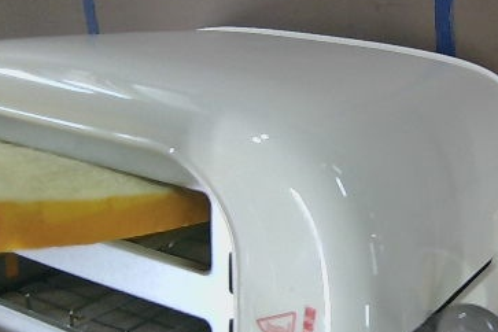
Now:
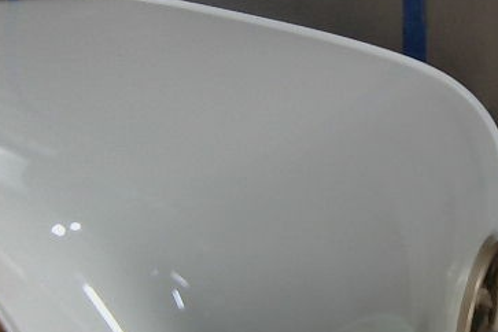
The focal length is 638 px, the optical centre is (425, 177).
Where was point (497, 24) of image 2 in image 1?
out of view
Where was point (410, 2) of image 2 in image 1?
[441, 25]
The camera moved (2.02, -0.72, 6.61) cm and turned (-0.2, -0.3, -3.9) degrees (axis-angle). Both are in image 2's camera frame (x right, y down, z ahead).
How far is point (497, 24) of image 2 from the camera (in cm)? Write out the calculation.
In image 1: out of view, so can't triangulate
Depth by eye ≈ 23.0 cm
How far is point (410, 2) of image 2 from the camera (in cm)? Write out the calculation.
In image 1: (441, 25)
Lens distortion: small
Corrected for the turn = (441, 25) rotated by (0.2, 0.3, 3.9) degrees = (455, 24)
Disparity in x = 455 − 410 = 45 px
Pixels from centre = 455 − 425 = 30 px
Depth = (focal length × move right − pixels from centre × move ahead) ÷ disparity = (638 × 2.02 − 30 × 6.61) ÷ 45 = (1288.76 − 198.3) ÷ 45 = 1090.46 ÷ 45 = 24.2 cm
